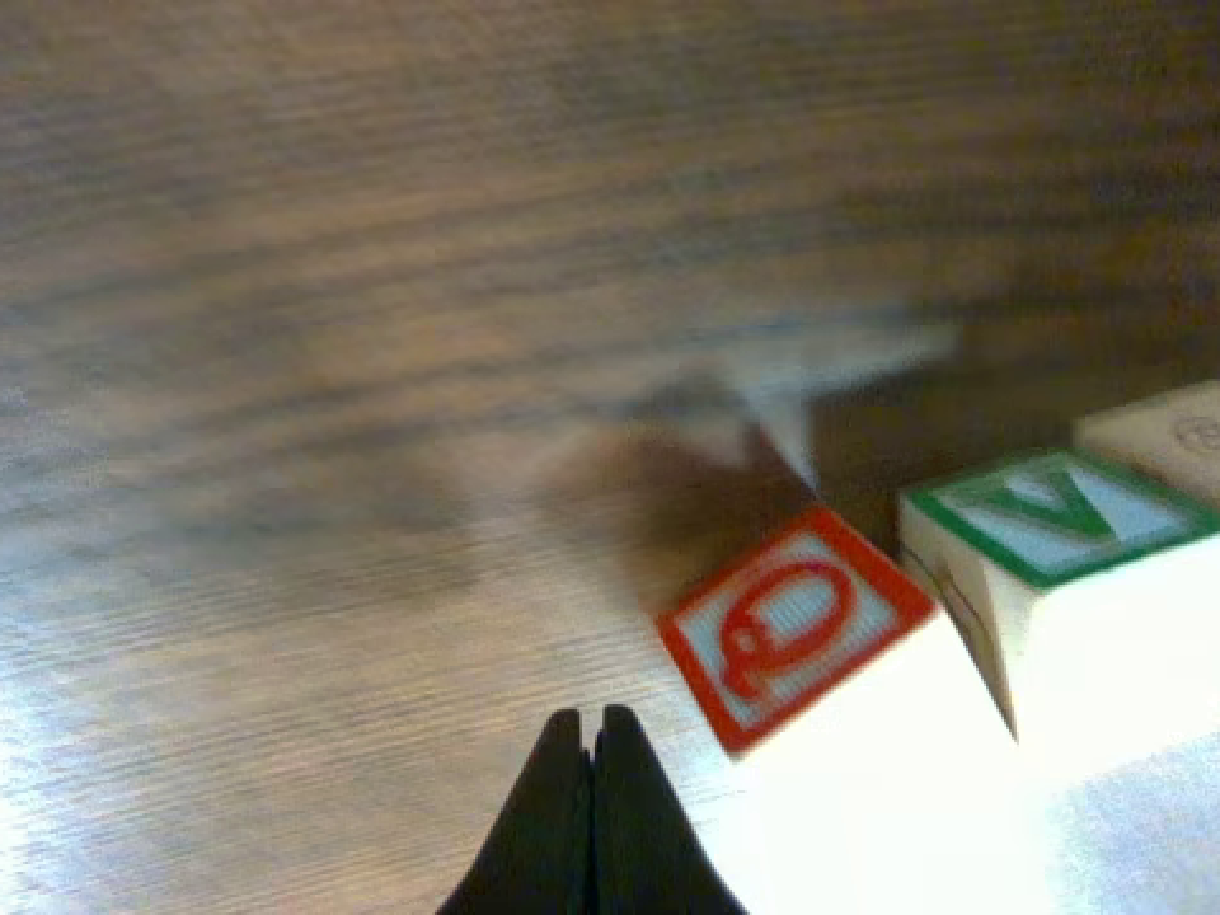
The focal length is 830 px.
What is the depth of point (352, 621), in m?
0.107
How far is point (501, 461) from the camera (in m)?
0.104
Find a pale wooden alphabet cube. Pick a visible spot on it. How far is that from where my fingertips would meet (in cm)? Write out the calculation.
Where the fingertips would meet: at (589, 751), depth ≈ 9.5 cm
Pale wooden alphabet cube: at (1068, 557), depth ≈ 10.2 cm
Forward = object depth - fingertip depth = 10.2 - 9.5 = 0.7 cm
Right of the fingertips ≈ 5.9 cm
Down from the fingertips ≈ -2.1 cm
Total distance = √(forward² + right² + down²) = √(0.7² + 5.9² + (-2.1)²) = 6.3 cm
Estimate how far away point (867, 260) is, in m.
0.107
